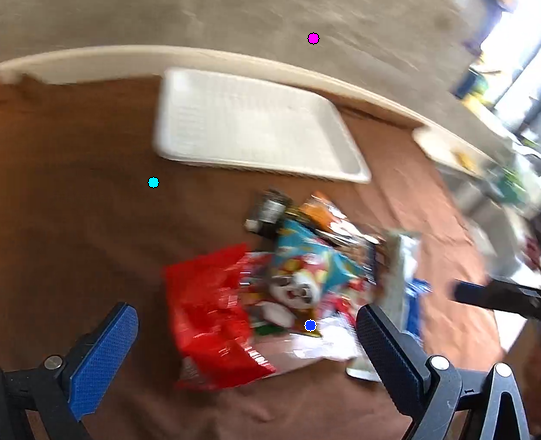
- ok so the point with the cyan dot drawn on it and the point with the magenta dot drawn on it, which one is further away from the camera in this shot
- The point with the magenta dot drawn on it, it's more distant.
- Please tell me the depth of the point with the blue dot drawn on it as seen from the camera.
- Roughly 0.194 m from the viewpoint.
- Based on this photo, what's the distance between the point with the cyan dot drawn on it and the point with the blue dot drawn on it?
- roughly 0.198 m
